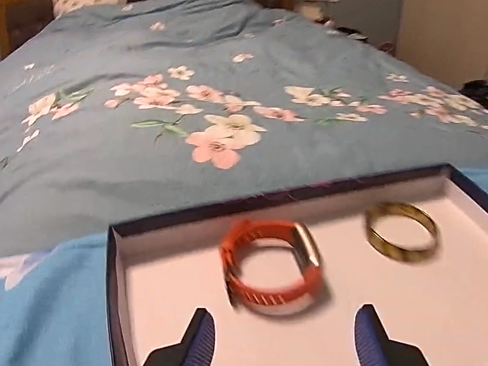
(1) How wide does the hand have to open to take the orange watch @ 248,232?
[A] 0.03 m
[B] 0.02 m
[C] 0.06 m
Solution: C
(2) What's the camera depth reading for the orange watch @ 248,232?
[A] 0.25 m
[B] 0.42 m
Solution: A
